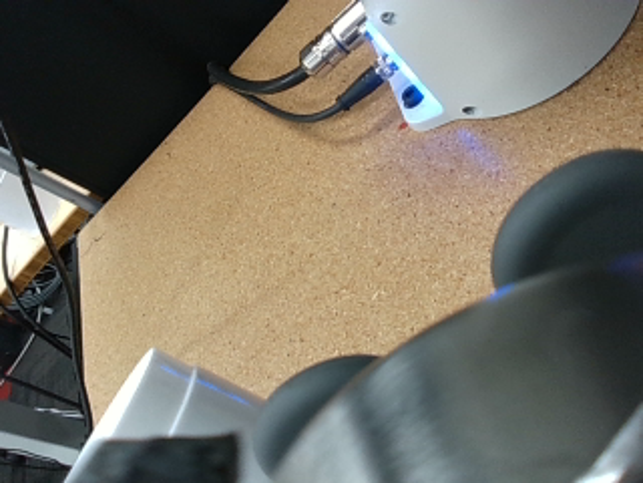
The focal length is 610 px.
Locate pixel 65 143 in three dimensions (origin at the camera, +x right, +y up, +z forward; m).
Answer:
(-0.279, 0.101, 0.649)

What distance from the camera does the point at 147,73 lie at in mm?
631

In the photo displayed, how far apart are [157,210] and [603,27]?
428 mm

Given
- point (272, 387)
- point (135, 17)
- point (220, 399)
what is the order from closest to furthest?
point (220, 399), point (272, 387), point (135, 17)

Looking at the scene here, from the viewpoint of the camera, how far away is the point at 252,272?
1.510 ft

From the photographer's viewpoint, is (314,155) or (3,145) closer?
(314,155)

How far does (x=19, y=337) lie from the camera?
2557 mm

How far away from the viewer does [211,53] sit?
638 millimetres

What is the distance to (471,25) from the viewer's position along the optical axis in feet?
1.050

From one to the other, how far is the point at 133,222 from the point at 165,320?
0.161 meters

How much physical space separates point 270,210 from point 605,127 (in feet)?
0.824

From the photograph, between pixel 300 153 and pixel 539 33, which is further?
pixel 300 153

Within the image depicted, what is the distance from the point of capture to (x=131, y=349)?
1.711ft

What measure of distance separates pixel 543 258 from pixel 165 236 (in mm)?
500

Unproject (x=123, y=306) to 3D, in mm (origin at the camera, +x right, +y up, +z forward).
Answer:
(-190, -61, 563)

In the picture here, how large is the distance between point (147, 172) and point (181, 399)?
546 millimetres

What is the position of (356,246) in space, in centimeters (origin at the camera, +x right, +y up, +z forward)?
(1.6, -0.4, 39.8)

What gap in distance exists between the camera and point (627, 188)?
0.106m

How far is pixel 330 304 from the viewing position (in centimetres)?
39.0

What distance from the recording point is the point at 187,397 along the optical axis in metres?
0.153

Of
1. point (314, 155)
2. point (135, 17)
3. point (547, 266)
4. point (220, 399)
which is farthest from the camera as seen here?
point (135, 17)

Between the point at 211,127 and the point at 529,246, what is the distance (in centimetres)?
53.5
